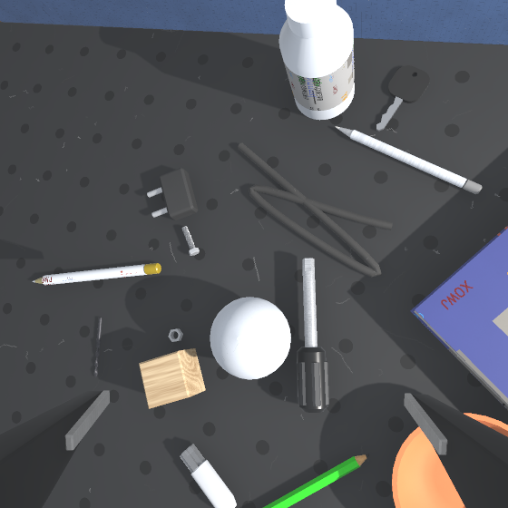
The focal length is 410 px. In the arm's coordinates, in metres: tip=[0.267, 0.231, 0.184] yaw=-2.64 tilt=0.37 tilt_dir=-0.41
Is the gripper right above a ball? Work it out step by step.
Ball: pixel (250, 337)
Spot straight below the gripper: (304, 363)
Offset right in the image: about -0.030 m
Offset up in the image: about 0.018 m
Image right, in the arm's axes = (cos(yaw), sin(yaw)) = (cos(-2.64), sin(-2.64)) = (-0.877, -0.481)
Image up, in the arm's axes = (-sin(yaw), cos(yaw)) = (0.481, -0.877)
Move = offset right * image right + offset up * image up = -0.030 * (-0.877, -0.481) + 0.018 * (0.481, -0.877) = (0.035, -0.001) m
Goal = tip + move = (0.267, 0.231) + (0.035, -0.001) = (0.302, 0.230) m
Distance to move = sqrt(0.035^2 + (-0.001)^2) = 0.035 m
Lined up (within 0.02 m)? 0.035 >= 0.02, so no
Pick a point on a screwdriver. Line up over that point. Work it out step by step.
Screwdriver: pixel (311, 355)
Spot straight below the gripper: (304, 363)
Offset right in the image: about 0.004 m
Offset up in the image: about 0.006 m
Image right, in the arm's axes = (cos(yaw), sin(yaw)) = (cos(-2.64), sin(-2.64)) = (-0.877, -0.481)
Image up, in the arm's axes = (-sin(yaw), cos(yaw)) = (0.481, -0.877)
Move = offset right * image right + offset up * image up = 0.004 * (-0.877, -0.481) + 0.006 * (0.481, -0.877) = (-0.001, -0.007) m
Goal = tip + move = (0.267, 0.231) + (-0.001, -0.007) = (0.266, 0.224) m
Distance to move = sqrt((-0.001)^2 + (-0.007)^2) = 0.007 m
Lined up before moving (within 0.02 m)? 0.007 < 0.02, so yes
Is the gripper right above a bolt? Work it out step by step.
Bolt: pixel (190, 242)
Spot straight below the gripper: (304, 363)
Offset right in the image: about -0.095 m
Offset up in the image: about 0.092 m
Image right, in the arm's axes = (cos(yaw), sin(yaw)) = (cos(-2.64), sin(-2.64)) = (-0.877, -0.481)
Image up, in the arm's axes = (-sin(yaw), cos(yaw)) = (0.481, -0.877)
Move = offset right * image right + offset up * image up = -0.095 * (-0.877, -0.481) + 0.092 * (0.481, -0.877) = (0.128, -0.035) m
Goal = tip + move = (0.267, 0.231) + (0.128, -0.035) = (0.395, 0.196) m
Distance to move = sqrt(0.128^2 + (-0.035)^2) = 0.133 m
Lined up (within 0.02 m)? 0.133 >= 0.02, so no
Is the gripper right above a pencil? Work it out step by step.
Pencil: pixel (318, 483)
Spot straight below the gripper: (304, 363)
Offset right in the image: about 0.007 m
Offset up in the image: about -0.081 m
Image right, in the arm's axes = (cos(yaw), sin(yaw)) = (cos(-2.64), sin(-2.64)) = (-0.877, -0.481)
Image up, in the arm's axes = (-sin(yaw), cos(yaw)) = (0.481, -0.877)
Move = offset right * image right + offset up * image up = 0.007 * (-0.877, -0.481) + (-0.081) * (0.481, -0.877) = (-0.045, 0.068) m
Goal = tip + move = (0.267, 0.231) + (-0.045, 0.068) = (0.222, 0.299) m
Distance to move = sqrt((-0.045)^2 + 0.068^2) = 0.082 m
Lined up (within 0.02 m)? 0.082 >= 0.02, so no
